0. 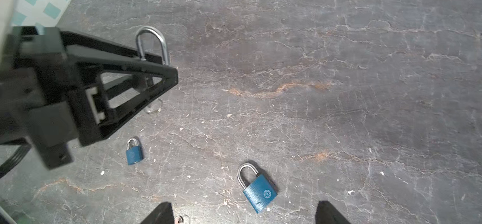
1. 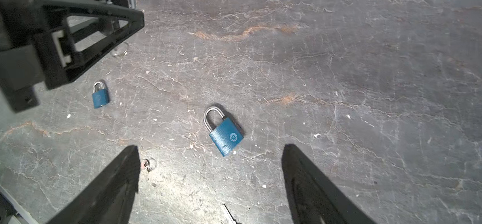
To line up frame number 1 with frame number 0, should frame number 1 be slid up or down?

down

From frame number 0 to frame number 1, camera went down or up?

down

